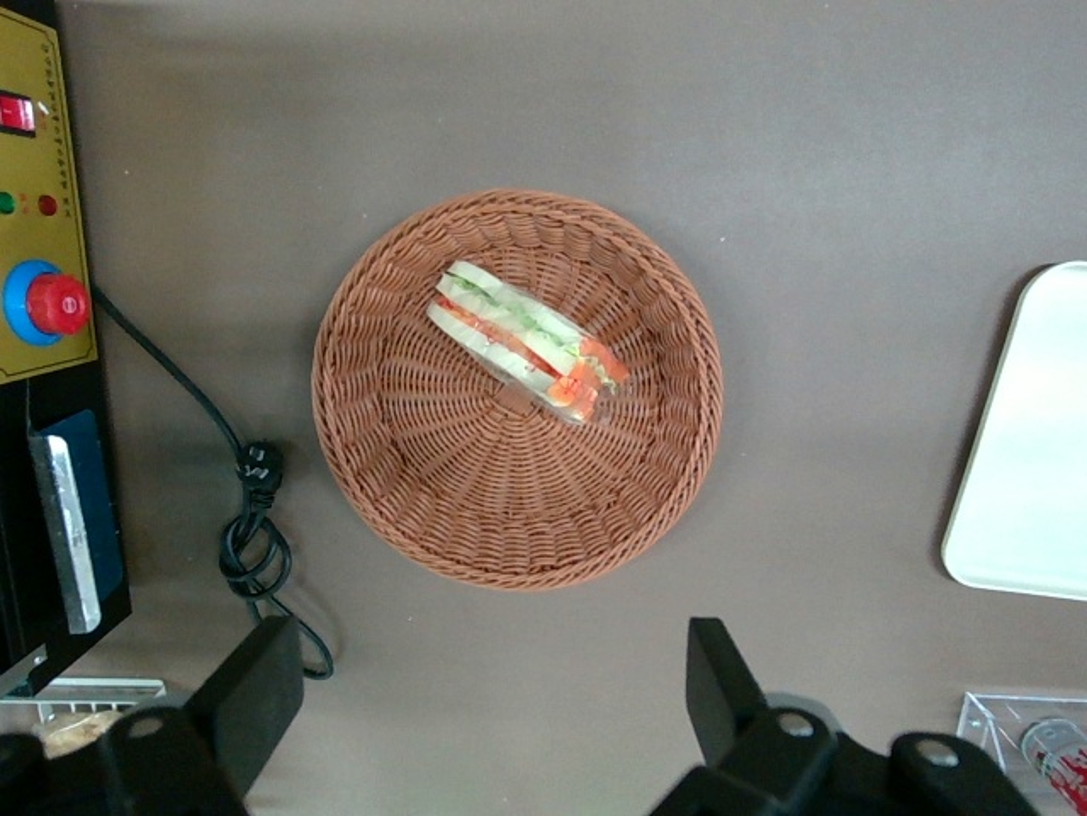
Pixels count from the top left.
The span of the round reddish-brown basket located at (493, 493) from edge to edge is 29.1 cm.
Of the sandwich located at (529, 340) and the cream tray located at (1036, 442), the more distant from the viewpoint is the cream tray.
